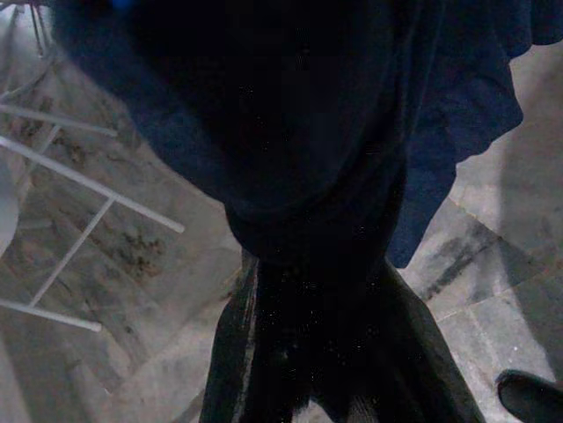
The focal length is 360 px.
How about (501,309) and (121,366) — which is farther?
(121,366)

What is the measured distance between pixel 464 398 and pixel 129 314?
1081mm

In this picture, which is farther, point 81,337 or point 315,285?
point 81,337

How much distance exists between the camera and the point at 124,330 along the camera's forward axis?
1.000 meters

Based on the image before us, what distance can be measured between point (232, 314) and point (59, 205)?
134.5cm

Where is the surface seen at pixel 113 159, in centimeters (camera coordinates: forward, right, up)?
(108.6, -53.0, 16.5)

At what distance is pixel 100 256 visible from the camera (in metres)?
1.069

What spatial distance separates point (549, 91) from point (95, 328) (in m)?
1.226

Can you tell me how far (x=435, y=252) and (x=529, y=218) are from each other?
16.6 cm

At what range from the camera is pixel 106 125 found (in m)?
1.112

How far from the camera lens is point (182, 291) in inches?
36.51

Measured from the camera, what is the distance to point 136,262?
3.294 ft

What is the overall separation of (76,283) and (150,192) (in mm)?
402

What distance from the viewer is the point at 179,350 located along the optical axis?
3.002 ft

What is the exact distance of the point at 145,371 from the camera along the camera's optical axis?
95.5 cm

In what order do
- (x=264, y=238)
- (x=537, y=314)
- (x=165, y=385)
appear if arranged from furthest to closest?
1. (x=165, y=385)
2. (x=537, y=314)
3. (x=264, y=238)

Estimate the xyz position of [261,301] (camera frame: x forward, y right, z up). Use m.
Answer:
(0.060, -0.004, -0.015)

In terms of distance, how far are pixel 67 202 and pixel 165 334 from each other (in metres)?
0.581

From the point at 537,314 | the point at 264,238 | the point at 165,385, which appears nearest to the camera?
the point at 264,238

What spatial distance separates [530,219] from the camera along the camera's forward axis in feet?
2.043

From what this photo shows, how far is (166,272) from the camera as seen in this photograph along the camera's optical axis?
0.955 metres

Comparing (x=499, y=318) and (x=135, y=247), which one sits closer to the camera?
(x=499, y=318)

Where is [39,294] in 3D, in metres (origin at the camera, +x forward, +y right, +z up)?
(0.921, -0.643, -0.210)
